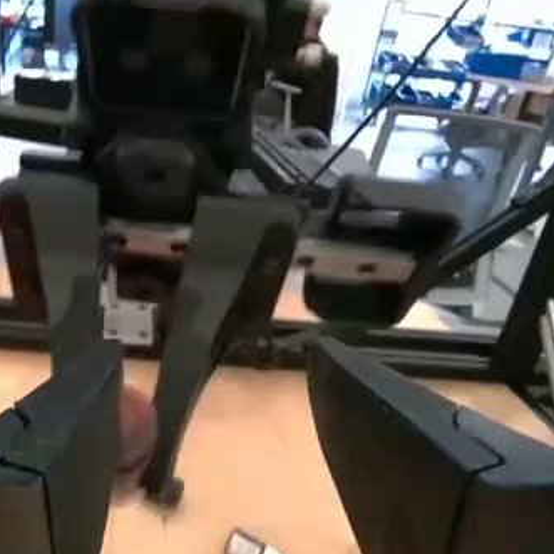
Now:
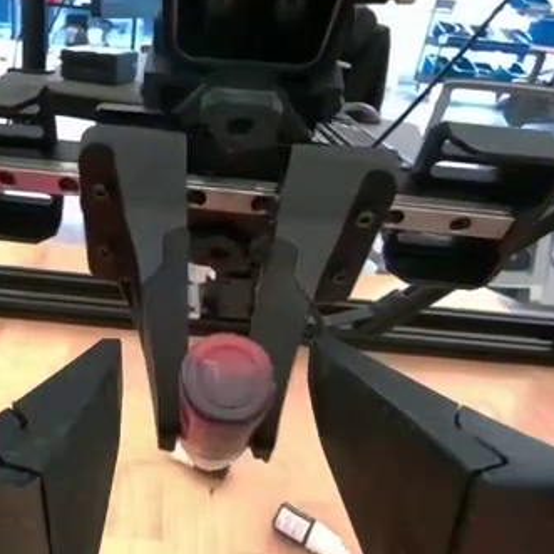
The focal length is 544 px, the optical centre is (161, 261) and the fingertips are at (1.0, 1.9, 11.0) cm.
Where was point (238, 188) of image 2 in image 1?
[157, 232]
